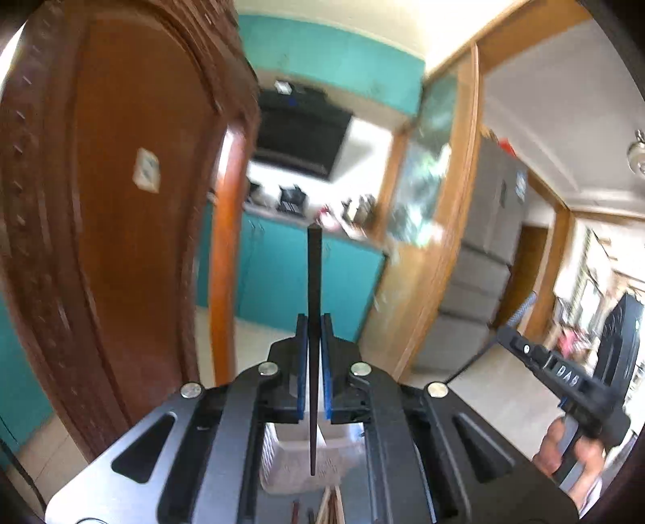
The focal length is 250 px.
Is it the case that the spot at pixel (484, 275) is closer to the camera than the spot at pixel (201, 70)?
no

Is a white slotted basket visible?
yes

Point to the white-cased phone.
not in the image

